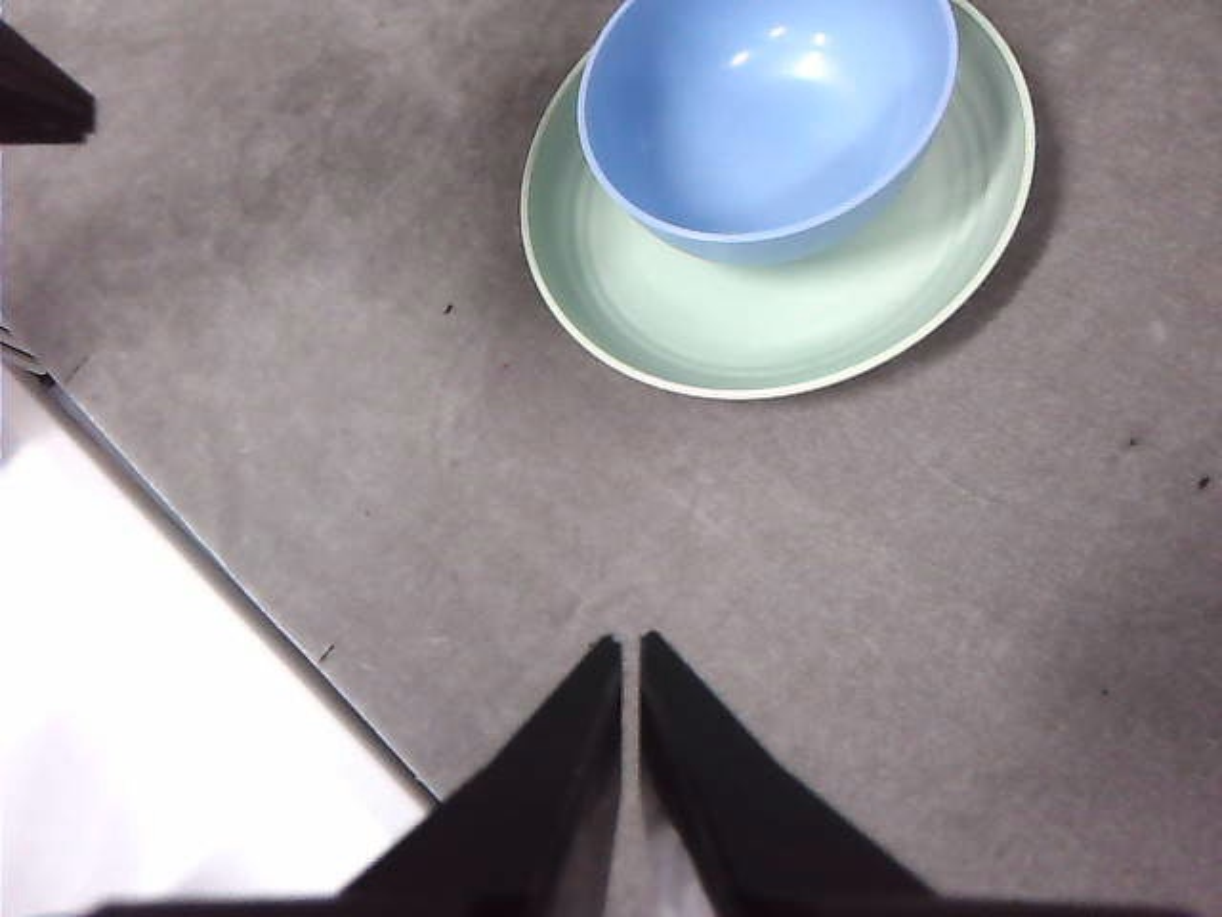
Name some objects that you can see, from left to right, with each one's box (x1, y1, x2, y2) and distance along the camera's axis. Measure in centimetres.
1. light green plate: [521, 0, 1035, 399], 35.2 cm
2. blue bowl: [579, 0, 959, 264], 36.3 cm

